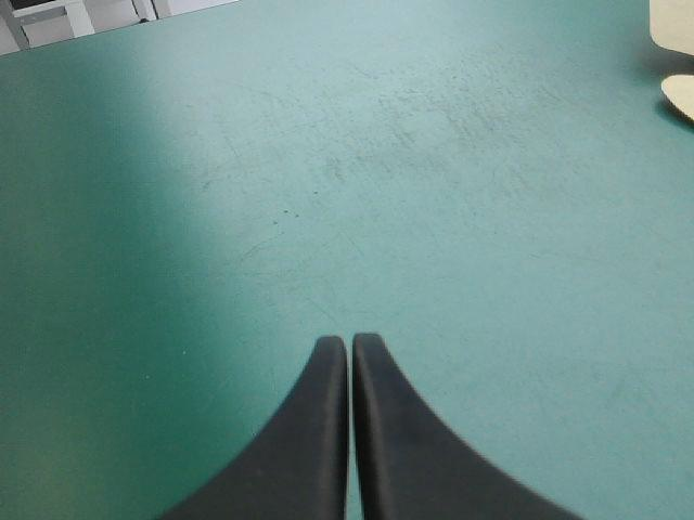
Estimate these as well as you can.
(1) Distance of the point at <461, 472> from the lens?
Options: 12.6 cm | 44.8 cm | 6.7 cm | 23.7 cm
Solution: 6.7 cm
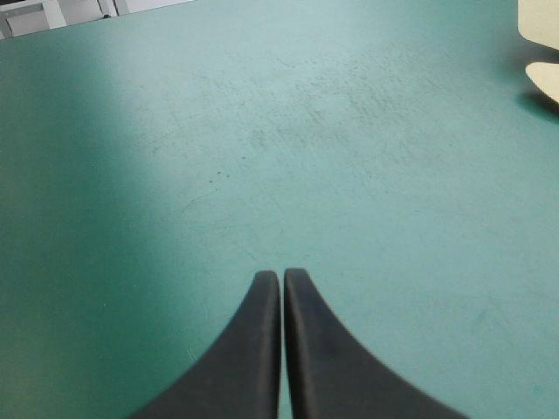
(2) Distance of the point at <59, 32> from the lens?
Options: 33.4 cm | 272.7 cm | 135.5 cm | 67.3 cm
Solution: 67.3 cm
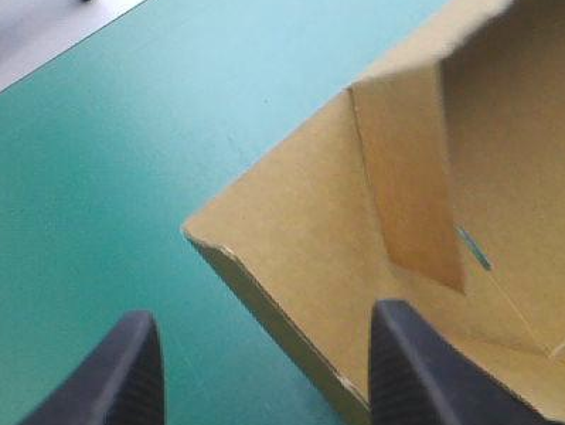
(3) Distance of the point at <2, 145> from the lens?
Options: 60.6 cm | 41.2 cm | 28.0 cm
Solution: 60.6 cm
